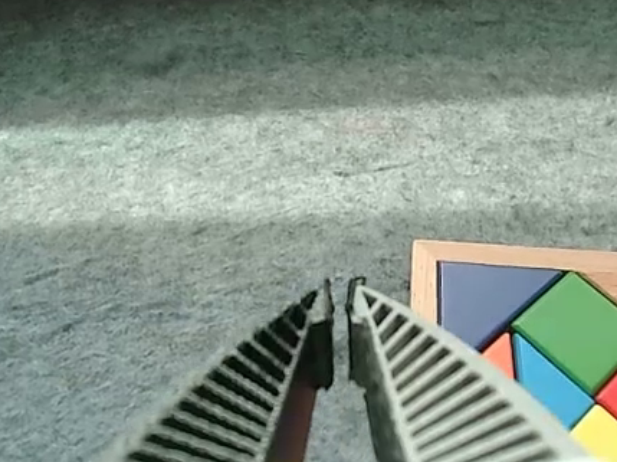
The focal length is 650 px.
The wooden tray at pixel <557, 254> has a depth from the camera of 9 inches.
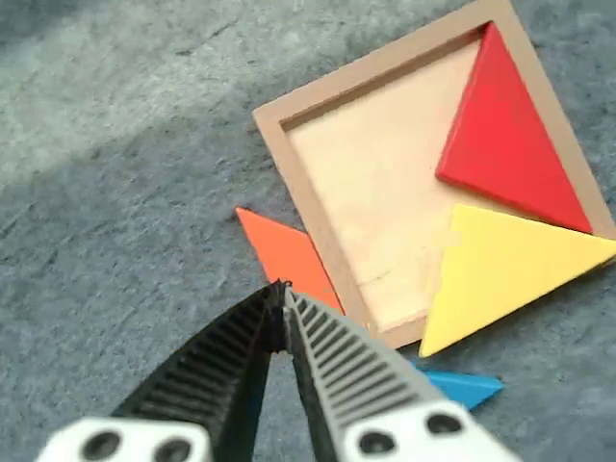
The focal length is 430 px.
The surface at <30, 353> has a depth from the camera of 8 inches.
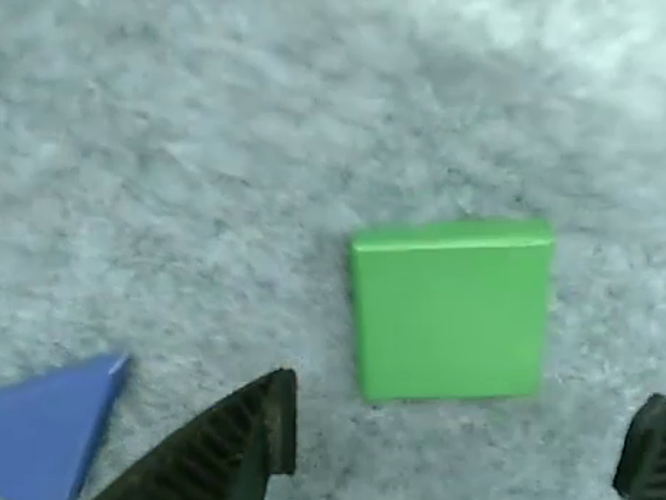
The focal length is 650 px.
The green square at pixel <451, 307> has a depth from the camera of 5 inches.
